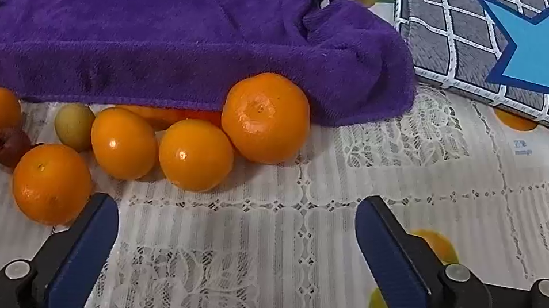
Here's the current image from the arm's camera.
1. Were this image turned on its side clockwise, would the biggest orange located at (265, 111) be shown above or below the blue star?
Above
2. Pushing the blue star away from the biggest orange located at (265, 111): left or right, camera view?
Right
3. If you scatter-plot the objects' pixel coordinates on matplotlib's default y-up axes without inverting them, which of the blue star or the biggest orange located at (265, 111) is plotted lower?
The blue star
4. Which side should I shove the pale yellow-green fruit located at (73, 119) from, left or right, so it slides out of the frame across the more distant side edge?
Left
